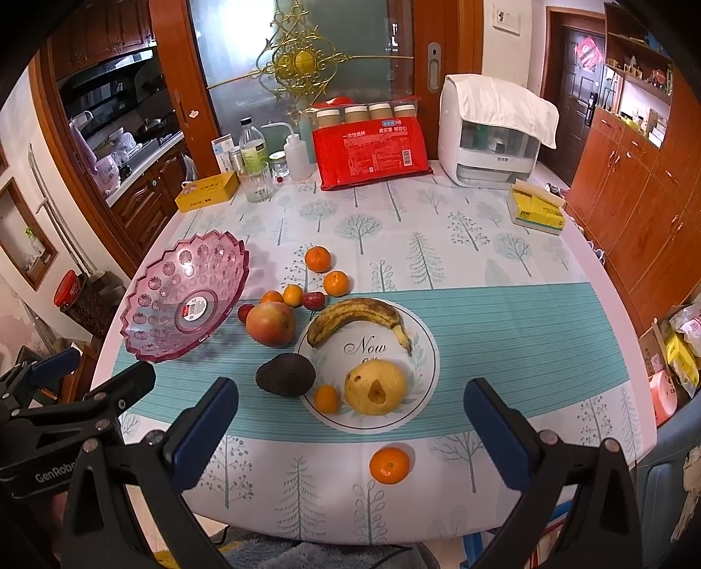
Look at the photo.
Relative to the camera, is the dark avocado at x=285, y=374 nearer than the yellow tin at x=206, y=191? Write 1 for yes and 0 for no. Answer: 1
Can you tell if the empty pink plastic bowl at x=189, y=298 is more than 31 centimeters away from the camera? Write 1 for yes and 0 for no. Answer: 1
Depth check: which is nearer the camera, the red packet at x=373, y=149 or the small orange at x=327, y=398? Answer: small orange
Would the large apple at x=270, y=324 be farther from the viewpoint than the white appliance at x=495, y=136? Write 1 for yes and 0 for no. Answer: 0
